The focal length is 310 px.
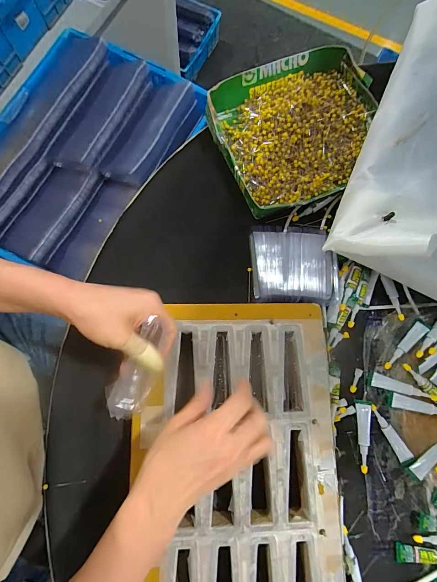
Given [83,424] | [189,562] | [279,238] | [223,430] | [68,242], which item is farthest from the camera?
[68,242]

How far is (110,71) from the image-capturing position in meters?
0.651

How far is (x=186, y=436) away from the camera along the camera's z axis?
0.868 ft

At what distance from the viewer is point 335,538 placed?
1.102 feet

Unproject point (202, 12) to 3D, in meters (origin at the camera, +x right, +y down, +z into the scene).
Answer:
(-0.067, -1.197, 1.334)

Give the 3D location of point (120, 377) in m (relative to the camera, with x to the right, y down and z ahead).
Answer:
(-0.100, 0.088, 0.319)

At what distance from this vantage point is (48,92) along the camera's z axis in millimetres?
610

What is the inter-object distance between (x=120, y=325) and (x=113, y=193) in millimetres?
406

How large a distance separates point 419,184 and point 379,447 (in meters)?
0.333

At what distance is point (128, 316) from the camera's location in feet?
0.940

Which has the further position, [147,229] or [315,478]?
[147,229]

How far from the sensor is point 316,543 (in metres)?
0.332

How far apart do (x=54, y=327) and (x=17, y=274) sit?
0.693 feet

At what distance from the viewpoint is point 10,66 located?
64.6cm

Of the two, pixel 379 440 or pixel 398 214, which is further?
pixel 379 440

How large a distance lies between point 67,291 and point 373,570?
47.0 centimetres

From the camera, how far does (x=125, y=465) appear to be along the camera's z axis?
36.5cm

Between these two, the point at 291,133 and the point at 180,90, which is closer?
the point at 291,133

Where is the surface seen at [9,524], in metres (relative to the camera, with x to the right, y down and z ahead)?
(-0.169, 0.189, 0.254)

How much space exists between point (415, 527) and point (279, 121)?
0.566m

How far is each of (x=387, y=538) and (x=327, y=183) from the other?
1.540 ft

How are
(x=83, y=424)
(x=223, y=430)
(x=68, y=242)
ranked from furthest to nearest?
(x=68, y=242), (x=83, y=424), (x=223, y=430)

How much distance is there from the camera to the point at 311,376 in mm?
368
